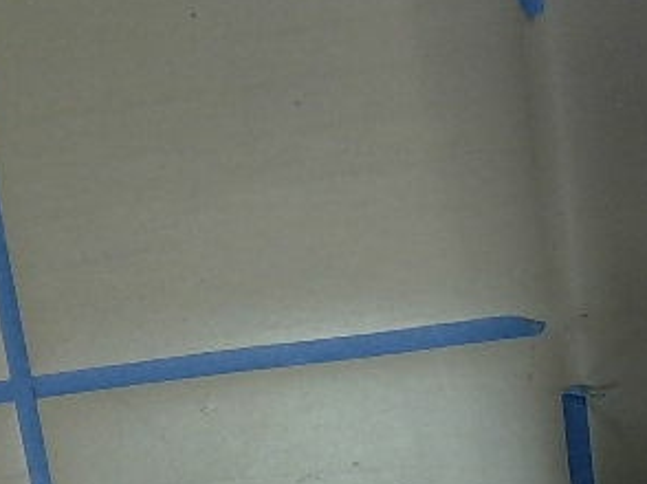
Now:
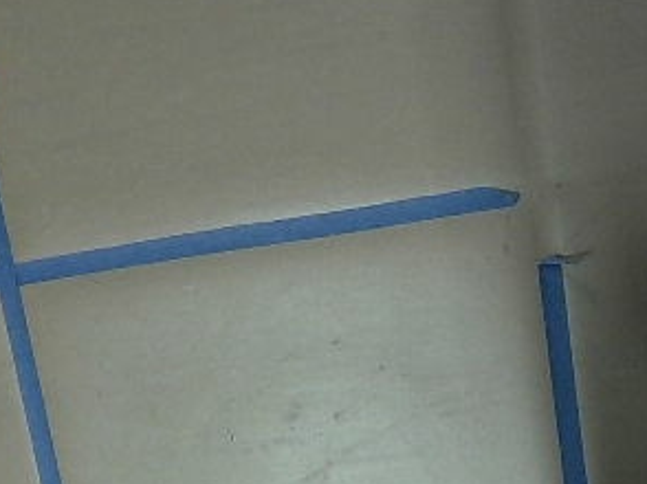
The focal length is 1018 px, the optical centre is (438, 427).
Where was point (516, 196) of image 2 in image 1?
[541, 326]
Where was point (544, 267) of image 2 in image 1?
[568, 397]
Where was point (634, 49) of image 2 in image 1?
out of view
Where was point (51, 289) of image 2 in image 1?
[69, 402]
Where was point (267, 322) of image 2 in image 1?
[286, 442]
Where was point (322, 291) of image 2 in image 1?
[343, 413]
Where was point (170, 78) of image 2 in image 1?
[195, 198]
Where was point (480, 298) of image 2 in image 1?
[503, 425]
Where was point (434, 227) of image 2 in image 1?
[458, 354]
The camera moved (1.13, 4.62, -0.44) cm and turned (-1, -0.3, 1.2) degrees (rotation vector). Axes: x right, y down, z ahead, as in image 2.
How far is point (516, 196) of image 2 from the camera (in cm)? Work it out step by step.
Match in image 1: (541, 326)
Lens distortion: small
Corrected for the turn = (541, 326) rotated by (1, 0.3, -1.2) degrees = (544, 306)
Parallax in y = 306 - 196 = 110 px
Pixels from centre = 306 - 427 = -121 px
Depth = (focal length × move down - pixels from centre × move ahead) / parallax = (1018 × 4.62 - (-121) × (-0.44)) / 110 = (4703.16 - 53.24) / 110 = 4649.92 / 110 = 42.3 cm
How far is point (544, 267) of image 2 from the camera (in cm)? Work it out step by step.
Match in image 1: (568, 397)
Lens distortion: small
Corrected for the turn = (568, 397) rotated by (1, 0.3, -1.2) degrees = (573, 376)
Parallax in y = 376 - 267 = 109 px
Pixels from centre = 376 - 427 = -51 px
Depth = (focal length × move down - pixels from centre × move ahead) / parallax = (1018 × 4.62 - (-51) × (-0.44)) / 109 = (4703.16 - 22.44) / 109 = 4680.72 / 109 = 42.9 cm
